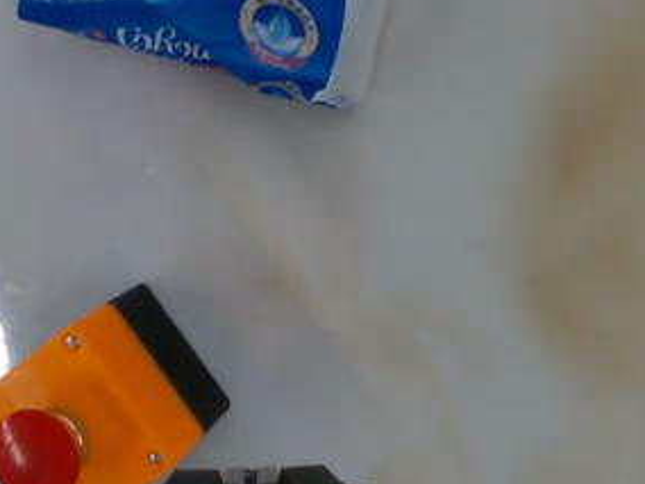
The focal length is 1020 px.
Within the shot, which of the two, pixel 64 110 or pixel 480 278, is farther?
pixel 64 110

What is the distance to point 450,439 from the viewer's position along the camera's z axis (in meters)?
0.43

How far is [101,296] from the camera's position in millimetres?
469

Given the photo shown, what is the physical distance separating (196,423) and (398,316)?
0.10 m

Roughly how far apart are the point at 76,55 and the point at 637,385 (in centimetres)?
26.9

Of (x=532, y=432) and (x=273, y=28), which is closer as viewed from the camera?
(x=273, y=28)

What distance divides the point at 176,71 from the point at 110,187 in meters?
0.06

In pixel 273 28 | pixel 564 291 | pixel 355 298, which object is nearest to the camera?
pixel 273 28

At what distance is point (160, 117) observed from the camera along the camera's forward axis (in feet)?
1.44

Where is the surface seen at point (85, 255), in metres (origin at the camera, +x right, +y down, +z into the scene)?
(-0.109, 0.006, 0.467)

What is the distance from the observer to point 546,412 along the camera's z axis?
41.9cm

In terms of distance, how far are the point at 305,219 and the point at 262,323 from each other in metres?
0.05

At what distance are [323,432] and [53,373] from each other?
0.12 meters

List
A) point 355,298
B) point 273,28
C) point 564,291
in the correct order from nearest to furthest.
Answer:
1. point 273,28
2. point 564,291
3. point 355,298

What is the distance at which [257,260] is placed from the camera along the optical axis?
17.35 inches

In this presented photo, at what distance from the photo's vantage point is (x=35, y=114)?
457 millimetres

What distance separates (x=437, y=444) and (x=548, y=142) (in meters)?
0.14

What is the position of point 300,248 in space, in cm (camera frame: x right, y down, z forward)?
(-0.9, 0.3, 43.3)

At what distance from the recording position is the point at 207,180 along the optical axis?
0.44 meters

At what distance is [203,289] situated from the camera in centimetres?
45.3

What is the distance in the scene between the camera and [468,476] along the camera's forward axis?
1.429 feet

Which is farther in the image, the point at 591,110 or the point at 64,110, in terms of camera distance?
the point at 64,110

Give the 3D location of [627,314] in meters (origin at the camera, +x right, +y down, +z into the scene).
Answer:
(0.116, 0.028, 0.399)
